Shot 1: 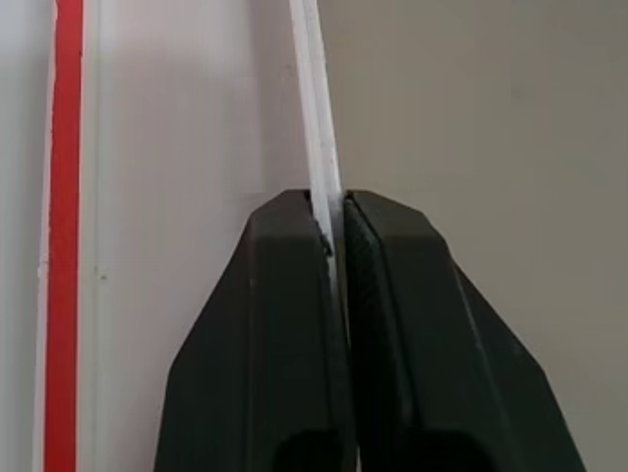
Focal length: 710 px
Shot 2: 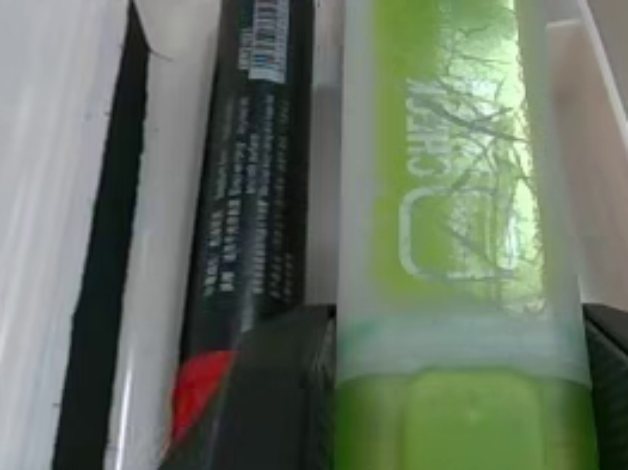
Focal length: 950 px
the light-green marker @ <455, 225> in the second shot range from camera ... 9.6 cm
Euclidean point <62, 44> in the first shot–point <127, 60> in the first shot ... 1.2 cm
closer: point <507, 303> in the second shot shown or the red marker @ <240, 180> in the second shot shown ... point <507, 303> in the second shot shown
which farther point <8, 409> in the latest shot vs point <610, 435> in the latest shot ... point <8, 409> in the latest shot
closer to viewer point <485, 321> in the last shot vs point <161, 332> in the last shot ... point <485, 321> in the last shot
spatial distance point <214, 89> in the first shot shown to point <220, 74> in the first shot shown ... 0.3 cm
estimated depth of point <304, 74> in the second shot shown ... 16.6 cm
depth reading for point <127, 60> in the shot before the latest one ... 12.1 cm
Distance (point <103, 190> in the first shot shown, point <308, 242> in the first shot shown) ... 5.0 cm
